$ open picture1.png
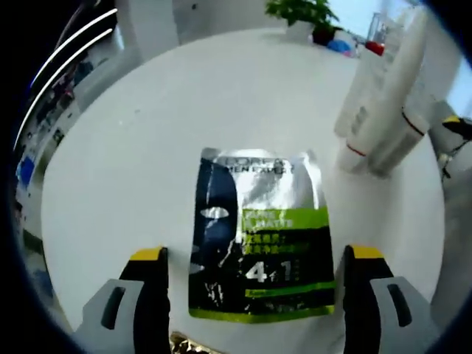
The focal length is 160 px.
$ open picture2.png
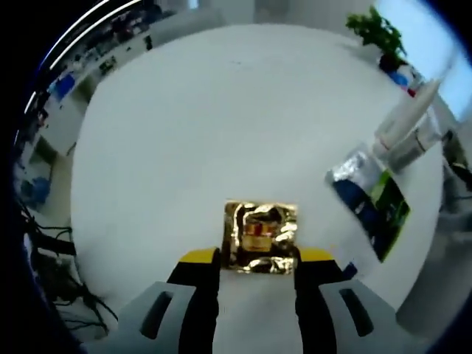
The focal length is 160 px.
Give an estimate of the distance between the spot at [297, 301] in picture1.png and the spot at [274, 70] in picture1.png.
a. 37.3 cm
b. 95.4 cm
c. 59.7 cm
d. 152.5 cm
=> a.
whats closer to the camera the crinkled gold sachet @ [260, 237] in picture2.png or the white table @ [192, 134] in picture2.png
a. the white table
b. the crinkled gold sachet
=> b.
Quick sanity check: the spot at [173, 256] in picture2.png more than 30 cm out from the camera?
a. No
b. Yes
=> a.
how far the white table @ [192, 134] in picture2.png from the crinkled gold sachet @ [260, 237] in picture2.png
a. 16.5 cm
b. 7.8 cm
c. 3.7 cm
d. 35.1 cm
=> a.
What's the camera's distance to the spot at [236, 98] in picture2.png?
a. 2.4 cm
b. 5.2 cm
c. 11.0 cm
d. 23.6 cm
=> d.
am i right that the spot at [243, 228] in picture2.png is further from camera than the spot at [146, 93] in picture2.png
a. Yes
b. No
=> b.
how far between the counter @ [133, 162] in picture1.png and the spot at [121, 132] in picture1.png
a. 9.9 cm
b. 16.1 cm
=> a.
